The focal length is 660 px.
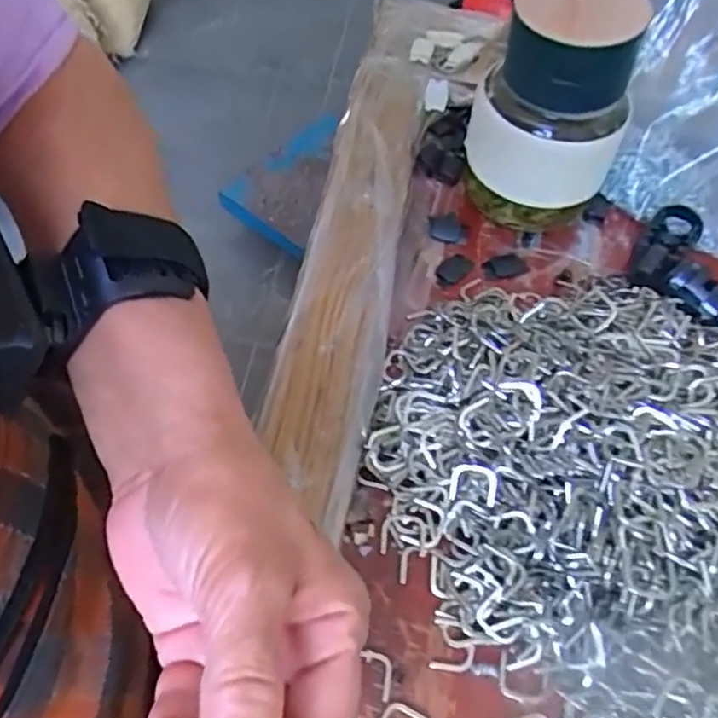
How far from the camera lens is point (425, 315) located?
32.9 cm

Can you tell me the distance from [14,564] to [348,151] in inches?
10.35

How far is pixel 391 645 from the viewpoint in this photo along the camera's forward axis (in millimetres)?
246

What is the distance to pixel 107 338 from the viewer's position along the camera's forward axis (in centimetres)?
21.7

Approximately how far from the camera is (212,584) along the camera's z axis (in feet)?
0.541

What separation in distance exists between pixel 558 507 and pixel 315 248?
0.580ft

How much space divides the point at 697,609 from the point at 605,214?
0.245 metres

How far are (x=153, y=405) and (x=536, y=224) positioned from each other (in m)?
0.247

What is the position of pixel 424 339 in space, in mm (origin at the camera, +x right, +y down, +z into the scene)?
(32, -9, 319)

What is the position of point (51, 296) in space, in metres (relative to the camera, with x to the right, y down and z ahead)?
(-0.103, -0.021, 0.227)

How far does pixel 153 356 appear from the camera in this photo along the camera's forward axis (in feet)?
0.694

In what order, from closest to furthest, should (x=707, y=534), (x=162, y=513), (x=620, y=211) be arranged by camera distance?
(x=162, y=513) < (x=707, y=534) < (x=620, y=211)

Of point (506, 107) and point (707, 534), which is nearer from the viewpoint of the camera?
point (707, 534)

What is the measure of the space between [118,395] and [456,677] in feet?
0.519

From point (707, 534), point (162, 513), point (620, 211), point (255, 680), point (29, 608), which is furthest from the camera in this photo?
point (620, 211)

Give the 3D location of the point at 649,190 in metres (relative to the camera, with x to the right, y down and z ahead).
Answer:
(0.167, -0.096, 0.378)

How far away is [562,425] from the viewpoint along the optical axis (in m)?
0.256

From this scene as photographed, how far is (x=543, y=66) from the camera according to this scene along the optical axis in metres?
0.305

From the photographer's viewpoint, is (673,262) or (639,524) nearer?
(639,524)

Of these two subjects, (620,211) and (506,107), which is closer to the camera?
(506,107)

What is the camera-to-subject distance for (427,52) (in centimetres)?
44.5

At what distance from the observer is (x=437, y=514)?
0.886 ft

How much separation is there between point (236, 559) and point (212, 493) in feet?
0.070
